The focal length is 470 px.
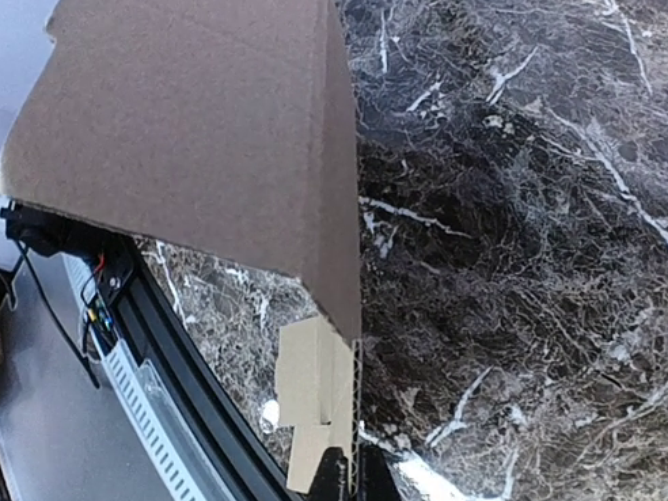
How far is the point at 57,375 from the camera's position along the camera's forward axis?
1.806 feet

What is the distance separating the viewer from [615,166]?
0.291 meters

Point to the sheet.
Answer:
[204, 133]

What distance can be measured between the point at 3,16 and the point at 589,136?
0.704m

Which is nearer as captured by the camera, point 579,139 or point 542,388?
point 542,388

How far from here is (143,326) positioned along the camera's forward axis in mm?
484

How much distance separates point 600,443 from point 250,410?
0.924 feet

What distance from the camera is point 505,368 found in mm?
298

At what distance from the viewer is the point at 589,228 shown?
292 millimetres

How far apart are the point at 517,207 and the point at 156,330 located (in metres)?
0.376

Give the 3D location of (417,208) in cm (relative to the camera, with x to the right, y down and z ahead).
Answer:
(6.6, -3.3, 36.3)

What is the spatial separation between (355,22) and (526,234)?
296 mm

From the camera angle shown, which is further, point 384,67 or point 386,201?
point 384,67

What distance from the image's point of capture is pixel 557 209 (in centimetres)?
30.7

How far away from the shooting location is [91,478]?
0.469 meters

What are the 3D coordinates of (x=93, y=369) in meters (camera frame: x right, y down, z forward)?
(-0.297, 0.149, 0.511)

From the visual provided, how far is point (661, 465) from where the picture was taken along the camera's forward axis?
22.6 centimetres

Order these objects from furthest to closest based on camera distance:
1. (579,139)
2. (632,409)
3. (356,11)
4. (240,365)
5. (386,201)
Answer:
(356,11) > (240,365) > (386,201) > (579,139) > (632,409)
